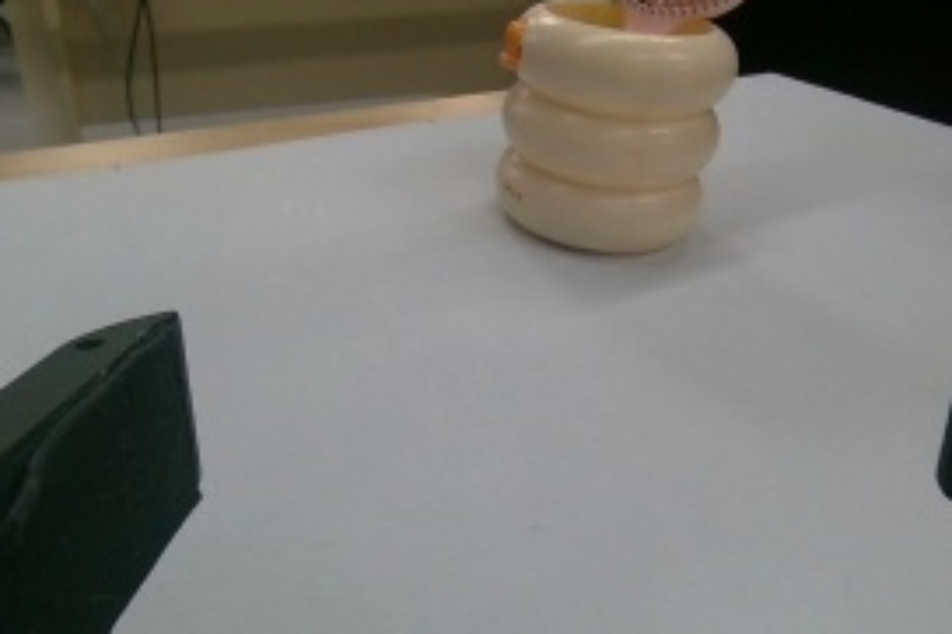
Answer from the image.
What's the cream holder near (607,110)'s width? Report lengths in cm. 10.0 cm
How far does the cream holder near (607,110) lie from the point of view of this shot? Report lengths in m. 0.321 m
